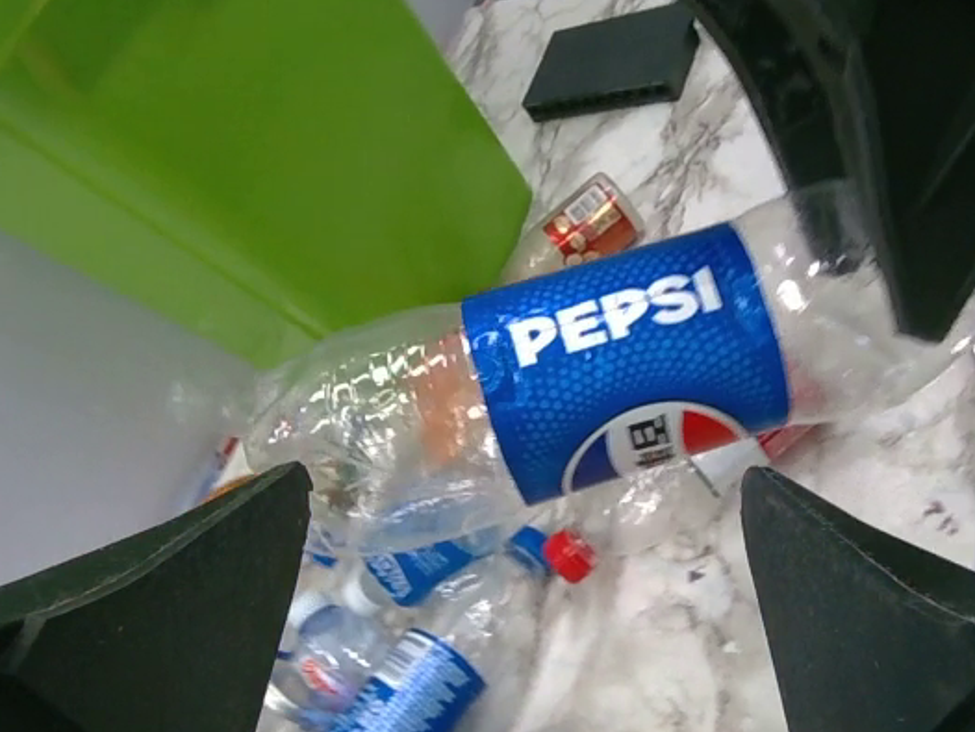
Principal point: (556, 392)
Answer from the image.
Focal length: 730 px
Assuming camera axes x right, y down, z forward, what's the position vector of the label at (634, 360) with respect to the gripper fingertips, in inches? (1.0, -1.1, 1.3)
How is the bottle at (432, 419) positioned relative to the gripper's fingertips? Answer with x, y, z in inches, where the camera axes are x right, y down, z forward. (-1.0, -0.5, 1.6)
